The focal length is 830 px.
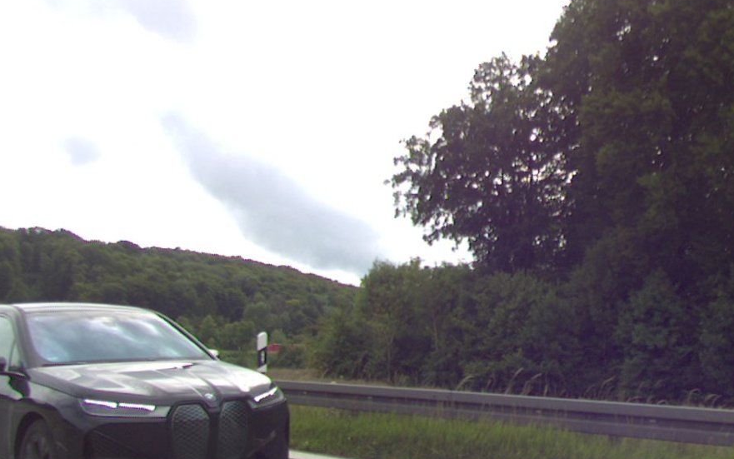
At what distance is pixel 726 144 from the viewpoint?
44482mm

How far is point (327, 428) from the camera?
398 inches

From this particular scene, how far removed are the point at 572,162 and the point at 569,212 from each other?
4.74 metres

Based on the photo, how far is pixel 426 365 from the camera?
5763cm

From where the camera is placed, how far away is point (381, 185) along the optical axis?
7152cm

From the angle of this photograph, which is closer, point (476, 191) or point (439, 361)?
point (439, 361)

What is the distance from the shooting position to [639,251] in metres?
47.2

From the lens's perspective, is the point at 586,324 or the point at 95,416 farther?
the point at 586,324

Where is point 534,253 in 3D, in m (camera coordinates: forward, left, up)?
(64.64, -13.22, -1.79)

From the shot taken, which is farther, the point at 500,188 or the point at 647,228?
the point at 500,188

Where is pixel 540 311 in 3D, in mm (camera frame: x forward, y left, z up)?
(50287, -10716, -4851)

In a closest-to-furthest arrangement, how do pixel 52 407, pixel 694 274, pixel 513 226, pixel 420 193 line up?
pixel 52 407, pixel 694 274, pixel 513 226, pixel 420 193

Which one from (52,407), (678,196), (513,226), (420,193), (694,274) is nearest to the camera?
(52,407)

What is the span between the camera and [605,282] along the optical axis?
49.1 meters

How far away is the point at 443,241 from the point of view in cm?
7878

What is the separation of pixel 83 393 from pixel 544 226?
58.7 metres

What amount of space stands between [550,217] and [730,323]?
36917 millimetres

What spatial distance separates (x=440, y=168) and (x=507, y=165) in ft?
21.6

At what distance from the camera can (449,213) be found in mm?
67183

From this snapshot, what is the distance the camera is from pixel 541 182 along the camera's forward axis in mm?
72238

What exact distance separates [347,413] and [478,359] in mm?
43424

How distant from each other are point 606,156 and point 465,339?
1627cm

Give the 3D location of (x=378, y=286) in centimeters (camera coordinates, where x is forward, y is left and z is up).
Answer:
(6307, -98, -422)
